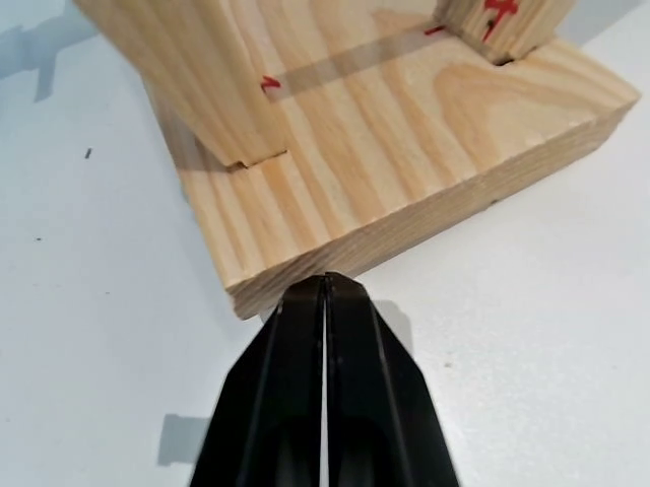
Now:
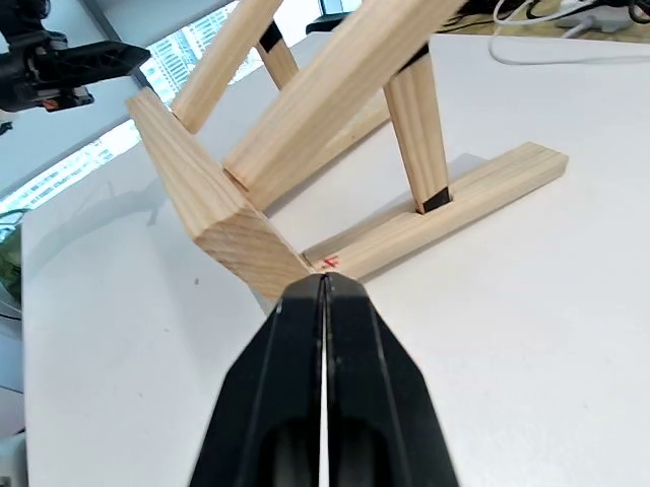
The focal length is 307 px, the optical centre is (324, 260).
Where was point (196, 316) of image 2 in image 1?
[104, 227]
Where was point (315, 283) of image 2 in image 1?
on the gripper
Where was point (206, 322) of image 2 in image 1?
[121, 240]
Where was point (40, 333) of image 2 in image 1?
out of view
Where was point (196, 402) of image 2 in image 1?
[99, 384]
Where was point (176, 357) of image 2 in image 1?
[66, 299]
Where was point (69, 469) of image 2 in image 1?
out of view
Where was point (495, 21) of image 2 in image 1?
out of view
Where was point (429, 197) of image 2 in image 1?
moved
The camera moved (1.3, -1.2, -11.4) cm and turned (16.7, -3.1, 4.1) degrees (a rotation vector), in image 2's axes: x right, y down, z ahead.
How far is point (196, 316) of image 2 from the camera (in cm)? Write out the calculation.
Same point in image 1: (104, 227)
Lens distortion: small
Corrected for the turn = (104, 227) rotated by (-16.7, 3.1, -4.1) degrees = (126, 332)
Disparity in x = 126 − 196 = -70 px
Pixels from centre = 126 − 324 = -198 px
Depth = (focal length × move right − pixels from centre × move ahead) ÷ disparity = (307 × 1.3 − (-198) × (-11.4)) ÷ (-70) = (399.1 − 2257.2) ÷ (-70) = -1858.1 ÷ (-70) = 26.5 cm
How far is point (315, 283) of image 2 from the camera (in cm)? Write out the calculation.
Same point in image 1: it moves with the camera, so can't triangulate
Depth by eye ≈ 8.8 cm
